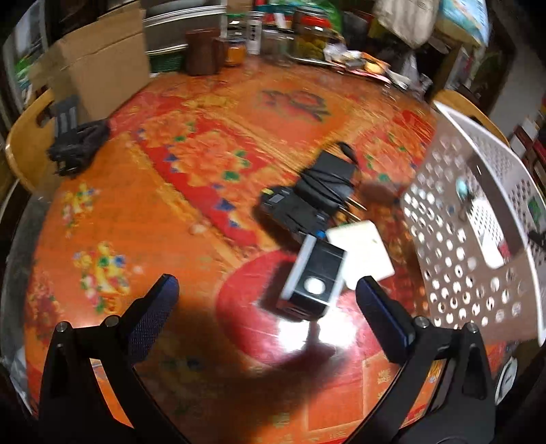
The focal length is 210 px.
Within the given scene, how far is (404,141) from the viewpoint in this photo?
29.8cm

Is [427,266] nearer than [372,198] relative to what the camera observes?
Yes

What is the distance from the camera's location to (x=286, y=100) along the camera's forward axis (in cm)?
32.8

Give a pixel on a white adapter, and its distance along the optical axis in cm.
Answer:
(363, 254), 14.9 cm

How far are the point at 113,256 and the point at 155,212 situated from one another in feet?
0.21

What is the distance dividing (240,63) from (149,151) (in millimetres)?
363

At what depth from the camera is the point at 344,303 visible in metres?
0.16

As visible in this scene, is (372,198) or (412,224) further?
(372,198)

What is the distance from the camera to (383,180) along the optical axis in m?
0.24

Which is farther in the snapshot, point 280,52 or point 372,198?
point 280,52

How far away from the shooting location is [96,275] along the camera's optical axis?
0.484ft

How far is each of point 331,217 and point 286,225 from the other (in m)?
0.04

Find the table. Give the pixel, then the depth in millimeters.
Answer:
(143, 219), 185 millimeters

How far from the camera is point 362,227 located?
16.2 centimetres

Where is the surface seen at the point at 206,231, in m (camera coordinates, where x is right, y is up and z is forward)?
(-0.055, -0.014, 0.184)

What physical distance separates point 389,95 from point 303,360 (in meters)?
0.60

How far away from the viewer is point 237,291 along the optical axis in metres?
0.16

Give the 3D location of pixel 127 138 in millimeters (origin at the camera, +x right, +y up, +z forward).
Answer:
(-215, 118, 254)

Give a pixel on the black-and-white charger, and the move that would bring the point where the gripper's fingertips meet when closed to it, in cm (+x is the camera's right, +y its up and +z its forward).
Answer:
(312, 278), offset (2.7, -0.2, -1.5)

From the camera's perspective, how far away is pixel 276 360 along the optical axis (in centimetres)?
13.0
